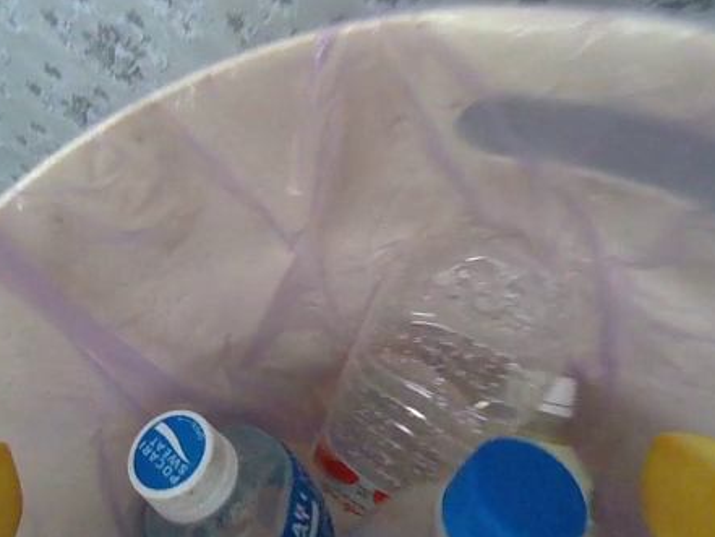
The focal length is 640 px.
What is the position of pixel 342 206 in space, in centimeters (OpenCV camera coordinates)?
(-0.5, -2.1, 21.2)

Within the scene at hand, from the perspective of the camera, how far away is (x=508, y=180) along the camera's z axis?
0.204 meters

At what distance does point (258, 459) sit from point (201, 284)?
0.074 meters

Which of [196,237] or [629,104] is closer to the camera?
[629,104]

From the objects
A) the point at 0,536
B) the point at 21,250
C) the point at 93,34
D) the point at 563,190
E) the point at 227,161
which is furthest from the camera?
the point at 93,34

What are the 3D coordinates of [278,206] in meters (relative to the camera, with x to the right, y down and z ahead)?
(-0.025, -0.020, 0.200)

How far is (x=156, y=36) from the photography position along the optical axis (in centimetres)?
33.4

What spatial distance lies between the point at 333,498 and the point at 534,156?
185mm

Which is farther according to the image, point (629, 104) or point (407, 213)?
point (407, 213)

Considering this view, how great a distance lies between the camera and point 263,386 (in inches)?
10.32

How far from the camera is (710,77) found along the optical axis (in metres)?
0.152

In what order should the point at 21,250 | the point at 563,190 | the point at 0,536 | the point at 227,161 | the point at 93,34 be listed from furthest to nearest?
1. the point at 93,34
2. the point at 563,190
3. the point at 227,161
4. the point at 21,250
5. the point at 0,536

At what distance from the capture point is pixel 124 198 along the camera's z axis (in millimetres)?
163

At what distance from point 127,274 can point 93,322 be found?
0.054 ft

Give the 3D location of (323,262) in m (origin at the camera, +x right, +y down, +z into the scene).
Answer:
(-0.012, -0.003, 0.229)

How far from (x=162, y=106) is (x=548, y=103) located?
0.346 feet

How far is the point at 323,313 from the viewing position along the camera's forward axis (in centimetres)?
24.9

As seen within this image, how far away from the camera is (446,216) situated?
0.220 meters

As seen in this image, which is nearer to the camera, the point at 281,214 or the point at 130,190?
the point at 130,190

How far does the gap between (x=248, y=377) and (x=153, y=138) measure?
0.395 ft

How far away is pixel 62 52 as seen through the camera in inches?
14.44

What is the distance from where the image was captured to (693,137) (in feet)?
0.543

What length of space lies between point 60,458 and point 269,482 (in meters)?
0.077
